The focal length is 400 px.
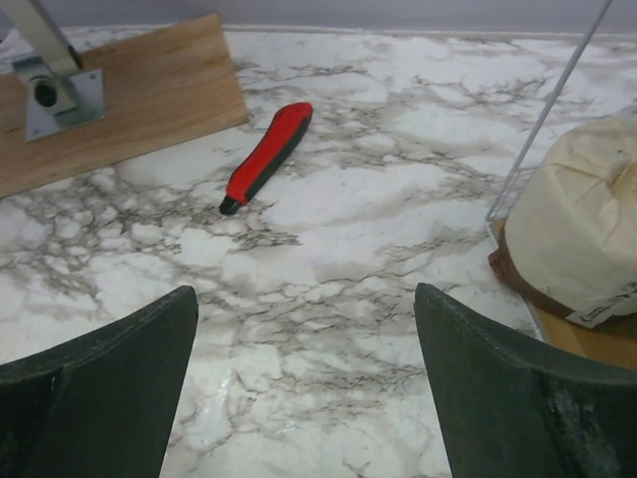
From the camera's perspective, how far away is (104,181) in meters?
0.459

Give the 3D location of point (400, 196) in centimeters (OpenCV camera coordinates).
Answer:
(8.3, -4.3, 40.5)

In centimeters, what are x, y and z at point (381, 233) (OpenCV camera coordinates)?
(6.1, -0.5, 38.8)

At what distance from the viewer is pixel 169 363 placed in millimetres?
121

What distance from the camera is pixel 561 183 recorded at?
0.803 ft

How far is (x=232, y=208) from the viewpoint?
0.413m

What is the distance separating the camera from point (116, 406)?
0.090 m

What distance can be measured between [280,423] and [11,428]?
28.2 cm

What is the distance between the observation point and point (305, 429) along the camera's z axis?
1.020ft

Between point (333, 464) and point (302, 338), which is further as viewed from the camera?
point (302, 338)

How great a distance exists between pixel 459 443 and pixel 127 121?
20.02 inches

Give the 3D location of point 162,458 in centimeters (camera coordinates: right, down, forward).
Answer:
(-4.6, 6.5, 11.6)

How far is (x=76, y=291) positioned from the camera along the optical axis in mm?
393

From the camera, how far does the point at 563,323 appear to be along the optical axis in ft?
1.037

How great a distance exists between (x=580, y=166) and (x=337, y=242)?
8.22 inches

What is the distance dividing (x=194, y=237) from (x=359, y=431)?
0.793 feet

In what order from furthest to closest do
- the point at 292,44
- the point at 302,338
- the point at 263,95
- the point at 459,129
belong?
1. the point at 292,44
2. the point at 263,95
3. the point at 459,129
4. the point at 302,338

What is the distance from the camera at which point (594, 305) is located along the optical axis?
0.276 meters

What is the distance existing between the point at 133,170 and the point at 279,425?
328mm

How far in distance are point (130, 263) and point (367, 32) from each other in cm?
42.2

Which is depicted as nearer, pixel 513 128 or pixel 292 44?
pixel 513 128

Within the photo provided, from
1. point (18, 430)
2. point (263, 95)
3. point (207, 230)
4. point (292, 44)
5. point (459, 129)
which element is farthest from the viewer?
point (292, 44)
